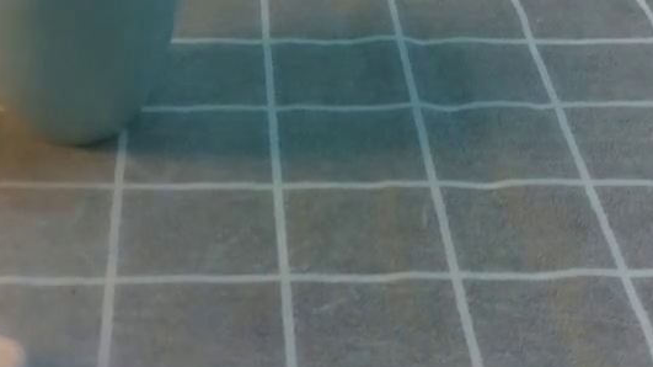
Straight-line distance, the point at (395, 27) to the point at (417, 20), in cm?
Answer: 1.0cm.
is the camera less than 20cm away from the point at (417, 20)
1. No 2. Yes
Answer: 1
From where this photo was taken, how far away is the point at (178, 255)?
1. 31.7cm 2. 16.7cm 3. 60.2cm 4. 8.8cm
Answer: 1
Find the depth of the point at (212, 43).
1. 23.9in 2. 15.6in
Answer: 2
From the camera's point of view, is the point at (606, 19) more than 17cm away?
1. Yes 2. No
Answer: 1
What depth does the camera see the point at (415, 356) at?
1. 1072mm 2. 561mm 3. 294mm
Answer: 3
